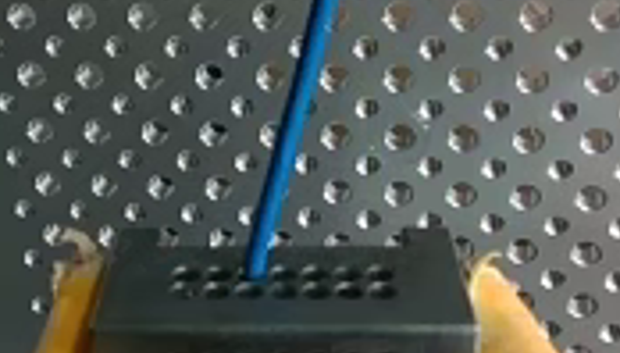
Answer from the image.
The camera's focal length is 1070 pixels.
> Find the distance between the surface at [226, 190] and the camera. Answer in mm.
360
> Let me know whether the surface at [37, 294] is farther from the camera than 300 mm. (Y/N)
Y
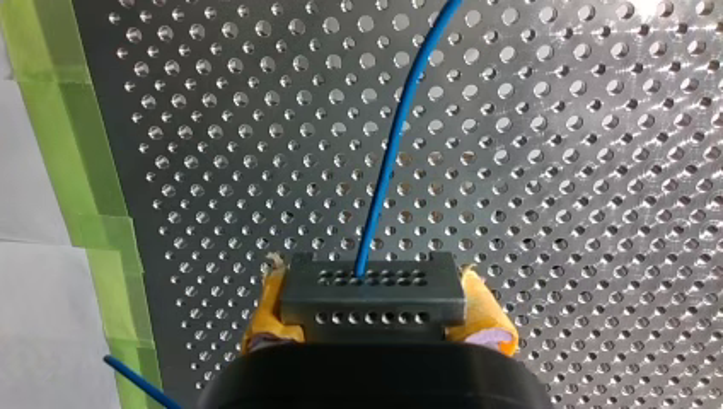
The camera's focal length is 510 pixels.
> Find the distance between the surface at [618, 123] and the camera. Answer in mm.
301
> Let me know whether the perforated bench at [597, 171] is farther from the camera than 100 mm. (Y/N)
Y
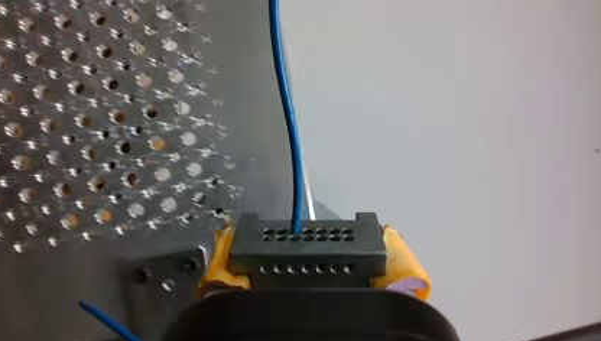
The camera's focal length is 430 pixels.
> Find the distance between the surface at [452, 72] and the camera. Answer in mm.
324
> Let me know whether the surface at [405, 149] is farther from the camera than 780 mm. (Y/N)
N
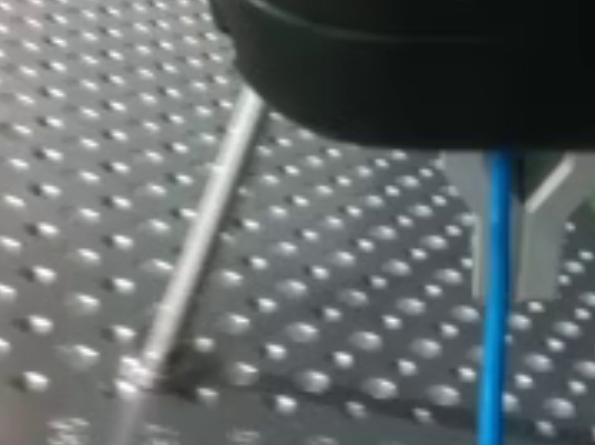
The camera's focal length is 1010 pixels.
> Find the distance between the thin upright post at [201, 240] and the camera. Answer in mm.
237
> Let me know whether the surface at [300, 157] is farther from the camera than 300 mm. (Y/N)
Y
